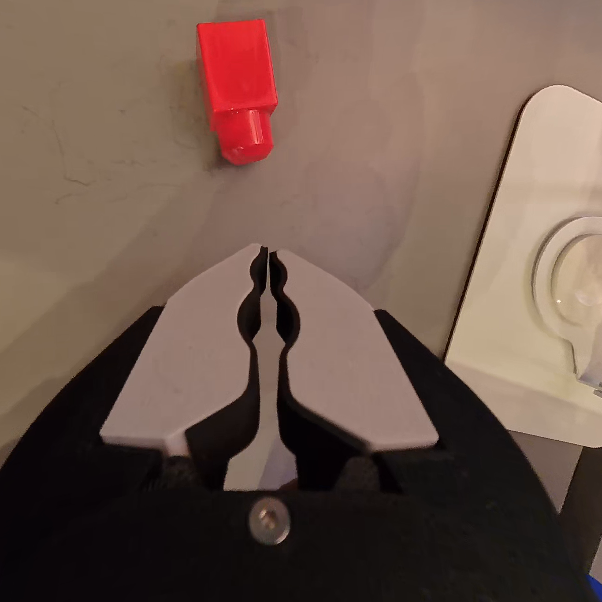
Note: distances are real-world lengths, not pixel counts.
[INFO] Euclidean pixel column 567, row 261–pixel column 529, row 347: 62 millimeters.
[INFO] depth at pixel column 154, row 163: 175 millimeters.
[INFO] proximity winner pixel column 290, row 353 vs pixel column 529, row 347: Pixel column 290, row 353.
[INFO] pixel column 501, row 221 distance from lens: 239 millimeters.
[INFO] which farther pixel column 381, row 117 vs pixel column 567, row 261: Pixel column 567, row 261.
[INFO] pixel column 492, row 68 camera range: 221 millimeters.
